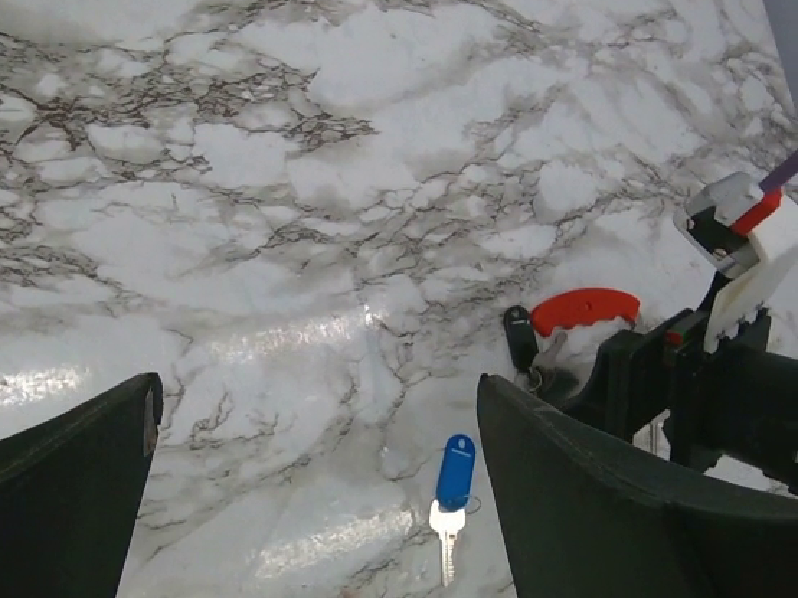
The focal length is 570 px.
When the red handle and the silver key @ x=447, y=525 are slid together sideways, which edge of the red handle makes contact, right or left?
[A] left [B] right
Answer: [A]
If the photo is cropped starting at the lower edge, would the red handle be removed before the silver key @ x=447, y=525?
[A] no [B] yes
Answer: [A]
Suppose a half-photo thumbnail must exclude the red handle. Which half, left or right, should it show?
[A] right [B] left
Answer: [B]
Which direction in the picture, left or right, would the blue-headed key @ x=454, y=486 travel if it were pushed directly away from the gripper?
[A] left [B] right
Answer: [B]
